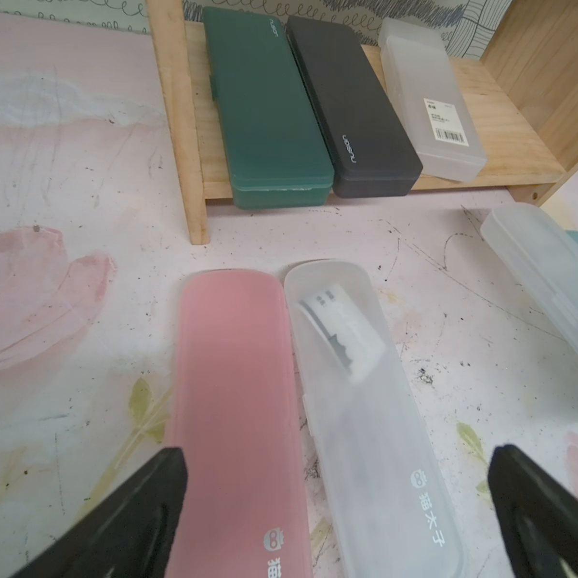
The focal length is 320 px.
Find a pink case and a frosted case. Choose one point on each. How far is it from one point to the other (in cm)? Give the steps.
Pink case: pixel (243, 531), depth ≈ 17.4 cm
Frosted case: pixel (390, 504), depth ≈ 21.2 cm
Difference across the image ≈ 8.6 cm
Depth difference = 21.2 − 17.4 = 3.8 cm
Distance = √(difference across the image² + depth difference²) = √(8.6² + 3.8²) = 9.4 cm
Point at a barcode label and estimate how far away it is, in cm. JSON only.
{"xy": [441, 111], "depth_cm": 29.5}
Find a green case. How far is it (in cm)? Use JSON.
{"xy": [281, 171], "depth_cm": 21.1}
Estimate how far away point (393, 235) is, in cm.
33.4
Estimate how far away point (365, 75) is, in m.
0.292
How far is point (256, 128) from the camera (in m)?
0.223
